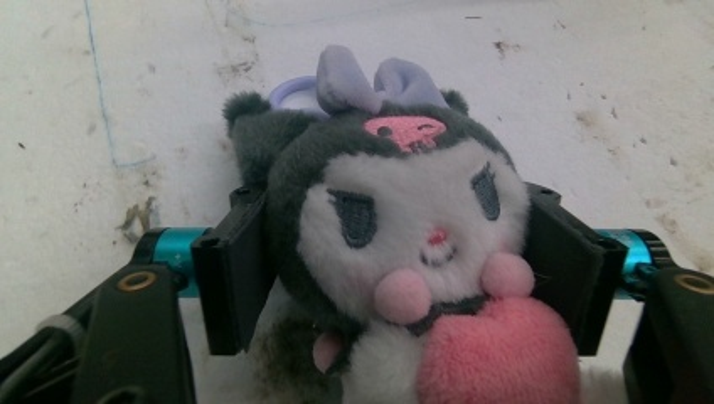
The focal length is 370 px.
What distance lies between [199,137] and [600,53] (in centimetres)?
18.9

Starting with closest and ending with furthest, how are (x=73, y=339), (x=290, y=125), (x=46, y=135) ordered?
1. (x=73, y=339)
2. (x=290, y=125)
3. (x=46, y=135)

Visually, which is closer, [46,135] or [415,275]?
[415,275]

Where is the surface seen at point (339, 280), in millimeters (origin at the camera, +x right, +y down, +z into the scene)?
(-3, 17, 76)

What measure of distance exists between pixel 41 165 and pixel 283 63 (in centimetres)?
9.4

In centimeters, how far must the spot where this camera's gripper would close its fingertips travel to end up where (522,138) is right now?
7.4

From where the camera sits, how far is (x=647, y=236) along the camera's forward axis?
8.2cm

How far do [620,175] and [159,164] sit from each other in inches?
6.91

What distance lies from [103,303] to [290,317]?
5.9cm

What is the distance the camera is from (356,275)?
0.248 feet

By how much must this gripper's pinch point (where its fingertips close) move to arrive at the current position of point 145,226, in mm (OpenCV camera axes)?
(-79, 2, 5)

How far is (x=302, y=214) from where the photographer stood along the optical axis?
8.1 cm

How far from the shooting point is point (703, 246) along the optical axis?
0.441 feet

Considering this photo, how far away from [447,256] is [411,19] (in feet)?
0.45

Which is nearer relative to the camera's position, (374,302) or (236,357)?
(374,302)

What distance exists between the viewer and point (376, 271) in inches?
2.96

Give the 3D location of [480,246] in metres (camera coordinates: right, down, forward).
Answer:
(0.027, 0.010, 0.079)

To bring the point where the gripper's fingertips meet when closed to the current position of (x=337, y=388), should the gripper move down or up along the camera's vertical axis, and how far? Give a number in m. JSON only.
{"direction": "down", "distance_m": 0.047}

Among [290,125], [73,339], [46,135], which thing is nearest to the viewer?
[73,339]

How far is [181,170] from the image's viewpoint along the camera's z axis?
5.00 inches

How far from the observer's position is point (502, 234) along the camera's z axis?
8.3 centimetres

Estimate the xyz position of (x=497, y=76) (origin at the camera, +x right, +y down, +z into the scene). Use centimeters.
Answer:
(6.3, -5.5, 16.2)

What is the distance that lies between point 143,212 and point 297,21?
0.11 m

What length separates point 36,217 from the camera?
11.5 cm

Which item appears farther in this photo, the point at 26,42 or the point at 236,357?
the point at 26,42

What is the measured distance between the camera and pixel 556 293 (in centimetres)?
7.9

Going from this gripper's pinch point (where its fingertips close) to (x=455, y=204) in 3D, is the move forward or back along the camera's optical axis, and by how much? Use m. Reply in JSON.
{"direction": "back", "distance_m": 0.033}
